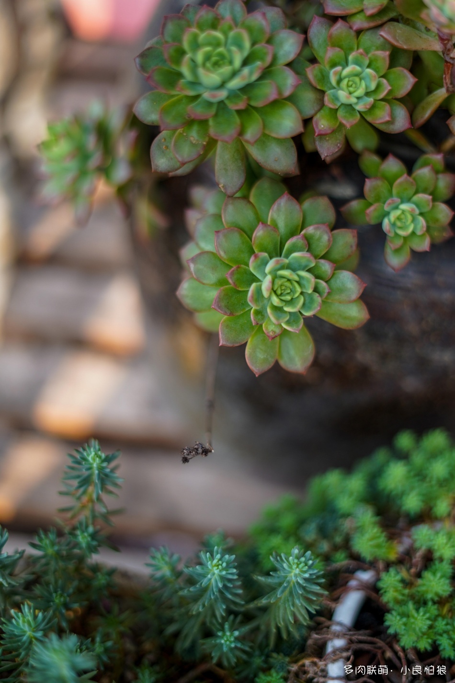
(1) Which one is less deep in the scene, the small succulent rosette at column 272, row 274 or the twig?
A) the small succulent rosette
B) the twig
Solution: A
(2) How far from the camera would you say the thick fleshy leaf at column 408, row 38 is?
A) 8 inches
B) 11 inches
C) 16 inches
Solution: B
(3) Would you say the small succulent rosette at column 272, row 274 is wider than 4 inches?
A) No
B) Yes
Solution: A
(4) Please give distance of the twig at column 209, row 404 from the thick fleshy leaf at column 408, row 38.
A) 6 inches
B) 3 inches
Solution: A
